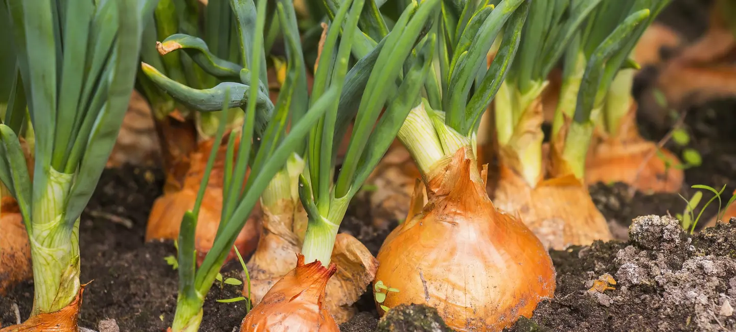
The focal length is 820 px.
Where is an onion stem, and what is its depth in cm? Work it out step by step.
Position in the image: (421, 138)
Edge pixels: (413, 108), (428, 170)
Size in the image = sqrt((428 - 413)^2 + (170 - 108)^2) = 64 px
Physical size: about 2.9 cm
Distance from the camera = focal length * physical size / size in the image = 820 * 2.9 / 64 = 37.2 cm
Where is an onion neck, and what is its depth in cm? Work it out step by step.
Position in the image: (53, 247)
Edge pixels: (53, 169), (53, 310)
Size in the image = 310 - 169 = 141 px
Physical size: about 5.9 cm
Distance from the camera = focal length * physical size / size in the image = 820 * 5.9 / 141 = 34.3 cm
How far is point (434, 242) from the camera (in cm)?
35.0
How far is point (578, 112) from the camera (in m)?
0.449
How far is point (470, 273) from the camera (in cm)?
34.1
